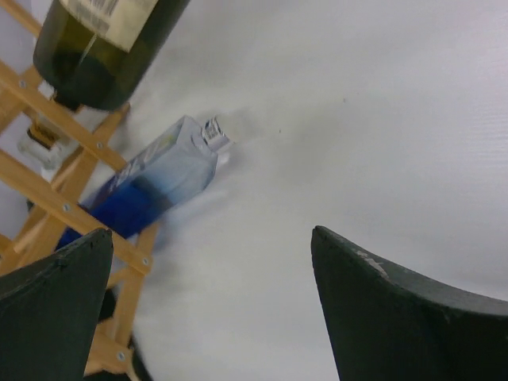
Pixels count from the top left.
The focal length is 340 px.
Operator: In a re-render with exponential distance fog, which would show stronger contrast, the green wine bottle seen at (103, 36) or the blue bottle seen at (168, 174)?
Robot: the green wine bottle
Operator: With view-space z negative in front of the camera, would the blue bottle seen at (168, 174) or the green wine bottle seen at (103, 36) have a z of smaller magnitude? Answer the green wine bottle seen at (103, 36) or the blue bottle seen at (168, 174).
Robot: the green wine bottle
